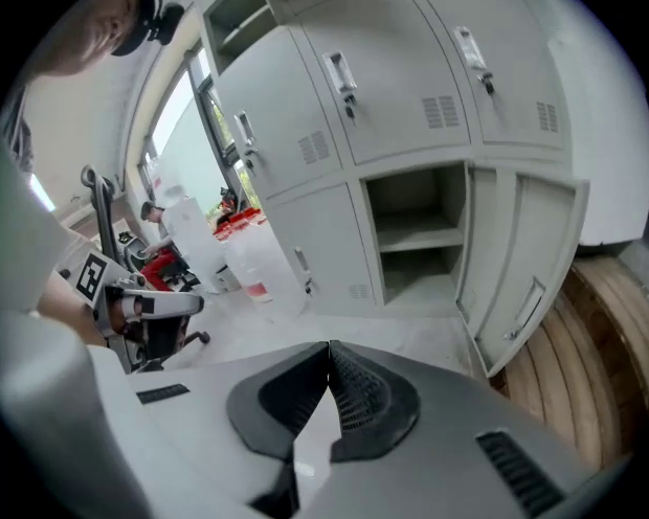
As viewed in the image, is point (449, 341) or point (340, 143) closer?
point (340, 143)

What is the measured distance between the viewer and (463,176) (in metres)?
0.28

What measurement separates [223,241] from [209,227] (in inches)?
33.91

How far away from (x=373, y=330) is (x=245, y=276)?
0.55 metres

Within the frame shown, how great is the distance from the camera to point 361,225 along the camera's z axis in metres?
0.41

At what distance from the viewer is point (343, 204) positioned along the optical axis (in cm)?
39.5

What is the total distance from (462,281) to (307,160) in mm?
545

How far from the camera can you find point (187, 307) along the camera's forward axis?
0.16 metres

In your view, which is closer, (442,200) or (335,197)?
(335,197)

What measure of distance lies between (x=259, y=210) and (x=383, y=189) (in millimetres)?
661

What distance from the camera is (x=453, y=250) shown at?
453 mm

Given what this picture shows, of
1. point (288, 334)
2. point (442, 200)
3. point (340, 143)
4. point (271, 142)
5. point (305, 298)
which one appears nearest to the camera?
point (340, 143)

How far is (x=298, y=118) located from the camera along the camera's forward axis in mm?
307

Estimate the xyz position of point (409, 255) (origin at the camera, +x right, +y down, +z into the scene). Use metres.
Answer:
(0.417, -0.019, 0.716)

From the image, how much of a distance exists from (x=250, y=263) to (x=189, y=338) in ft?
2.01

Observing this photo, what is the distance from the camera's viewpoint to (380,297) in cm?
52.0

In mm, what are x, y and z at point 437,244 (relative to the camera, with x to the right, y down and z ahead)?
(324, -45, 397)

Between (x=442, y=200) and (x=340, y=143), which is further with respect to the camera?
(x=442, y=200)

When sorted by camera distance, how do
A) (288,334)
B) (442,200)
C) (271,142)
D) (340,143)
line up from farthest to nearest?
1. (288,334)
2. (442,200)
3. (271,142)
4. (340,143)

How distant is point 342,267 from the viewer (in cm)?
51.0

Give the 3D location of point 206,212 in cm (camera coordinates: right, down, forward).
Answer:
(-154.7, -61.6, 178.3)

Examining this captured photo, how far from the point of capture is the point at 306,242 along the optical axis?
1.668 ft

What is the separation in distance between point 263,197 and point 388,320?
61.3 cm
